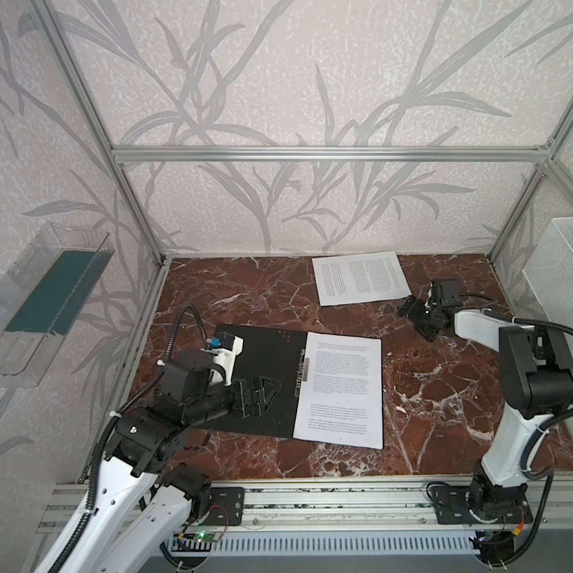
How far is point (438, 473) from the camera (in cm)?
80.3
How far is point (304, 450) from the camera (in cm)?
83.3
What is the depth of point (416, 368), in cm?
97.0
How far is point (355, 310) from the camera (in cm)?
109.8
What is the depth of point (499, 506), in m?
0.69
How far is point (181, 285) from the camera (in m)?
1.17
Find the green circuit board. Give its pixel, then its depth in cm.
(203, 540), 71.5 cm
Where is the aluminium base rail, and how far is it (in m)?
(395, 505), 0.768 m
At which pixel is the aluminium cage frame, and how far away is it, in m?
(221, 490), 0.770 m
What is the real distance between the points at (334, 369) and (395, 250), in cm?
52.0
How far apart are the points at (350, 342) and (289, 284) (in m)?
0.29
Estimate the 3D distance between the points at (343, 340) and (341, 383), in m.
0.13
